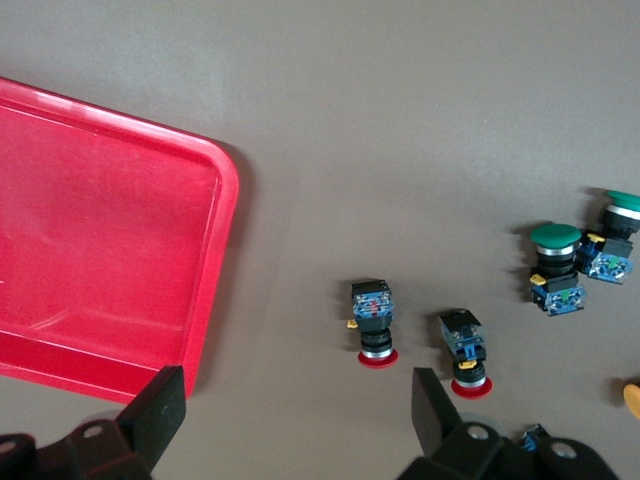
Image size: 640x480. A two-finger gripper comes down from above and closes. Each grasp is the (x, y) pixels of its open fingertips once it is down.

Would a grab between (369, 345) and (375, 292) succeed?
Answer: No

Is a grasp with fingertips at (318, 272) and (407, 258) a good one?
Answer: No

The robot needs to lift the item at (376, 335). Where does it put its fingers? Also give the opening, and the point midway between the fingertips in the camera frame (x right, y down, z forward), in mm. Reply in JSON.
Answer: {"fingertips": [[343, 322], [401, 315]], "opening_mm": 56, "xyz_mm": [47, 72, 374]}

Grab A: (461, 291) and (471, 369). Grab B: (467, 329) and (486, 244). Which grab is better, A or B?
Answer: A

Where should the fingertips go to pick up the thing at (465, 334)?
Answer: [[433, 338], [485, 327]]

